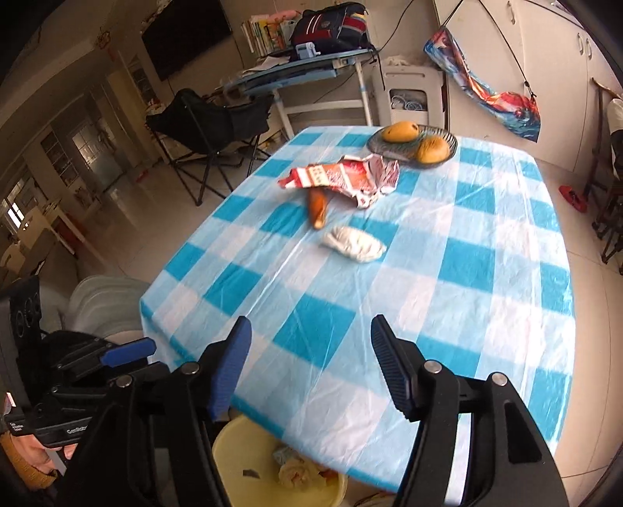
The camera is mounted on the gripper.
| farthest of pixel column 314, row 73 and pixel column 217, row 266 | Pixel column 314, row 73. |
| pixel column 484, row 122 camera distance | 0.783 m. |
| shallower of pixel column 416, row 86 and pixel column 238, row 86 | Pixel column 416, row 86. |
